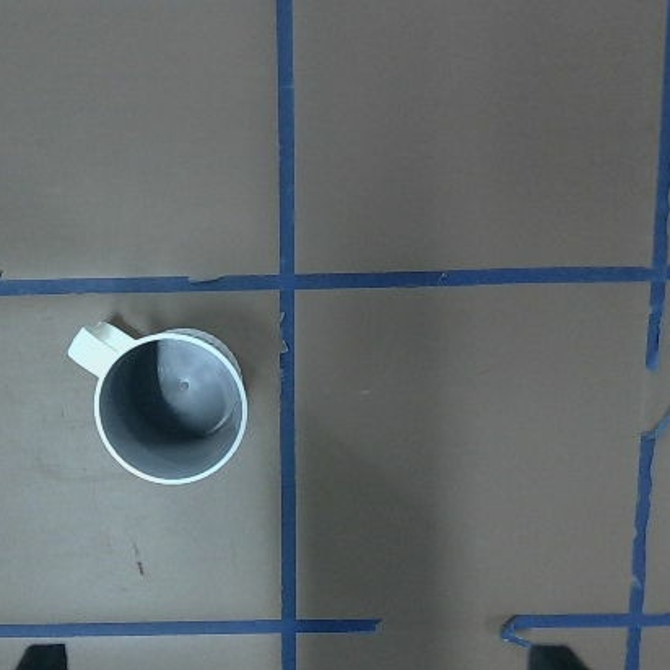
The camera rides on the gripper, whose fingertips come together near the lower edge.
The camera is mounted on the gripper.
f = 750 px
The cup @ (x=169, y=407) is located thirty-four centimetres from the end effector's fingertips.
